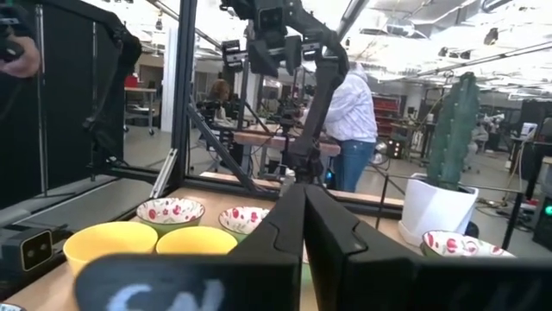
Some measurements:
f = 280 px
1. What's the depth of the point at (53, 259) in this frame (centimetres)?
41.1
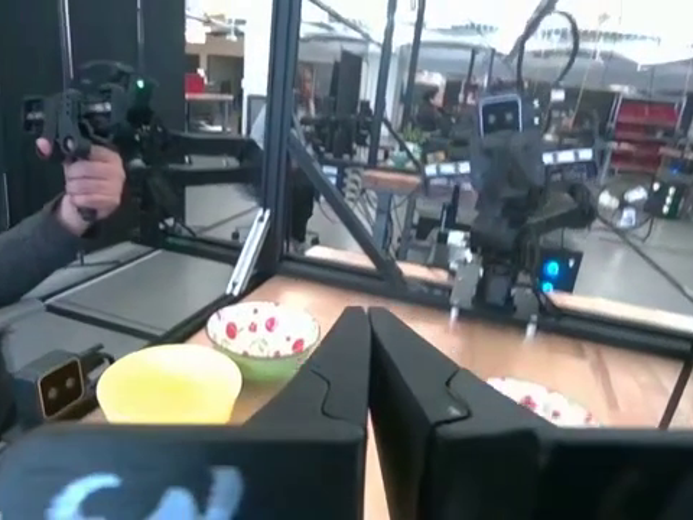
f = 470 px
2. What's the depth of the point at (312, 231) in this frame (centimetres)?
77.4
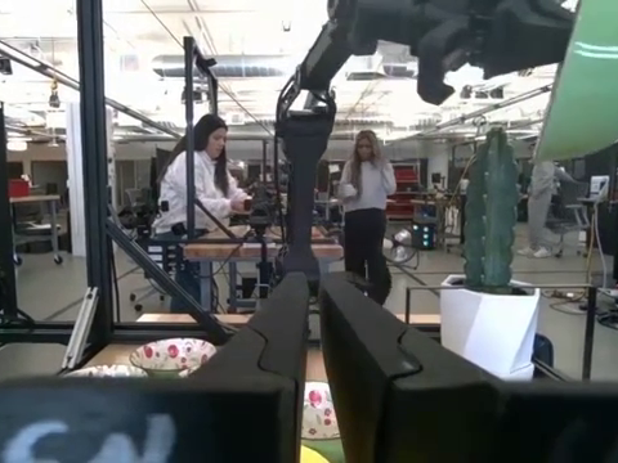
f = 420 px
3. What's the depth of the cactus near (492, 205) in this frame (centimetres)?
58.5
